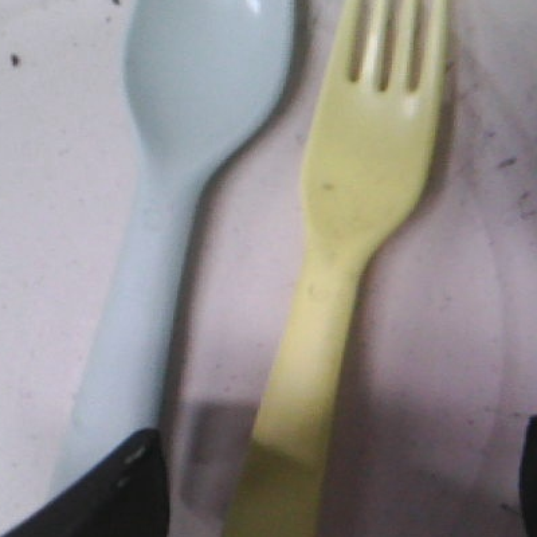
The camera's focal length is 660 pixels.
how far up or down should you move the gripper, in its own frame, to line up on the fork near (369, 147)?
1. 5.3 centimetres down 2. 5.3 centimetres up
2. 5.3 centimetres up
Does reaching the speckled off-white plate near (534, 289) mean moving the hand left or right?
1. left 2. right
2. right
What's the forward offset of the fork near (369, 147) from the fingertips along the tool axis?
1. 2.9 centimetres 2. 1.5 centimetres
1. 2.9 centimetres
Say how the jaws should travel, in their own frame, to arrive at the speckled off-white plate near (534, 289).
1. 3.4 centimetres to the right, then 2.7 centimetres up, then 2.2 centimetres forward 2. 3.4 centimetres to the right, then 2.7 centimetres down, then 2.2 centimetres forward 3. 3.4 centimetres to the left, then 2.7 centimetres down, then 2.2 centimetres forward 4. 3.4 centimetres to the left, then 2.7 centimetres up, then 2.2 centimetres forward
1. 3.4 centimetres to the right, then 2.7 centimetres up, then 2.2 centimetres forward
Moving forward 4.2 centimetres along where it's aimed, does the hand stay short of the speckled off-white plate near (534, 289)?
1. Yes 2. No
2. No
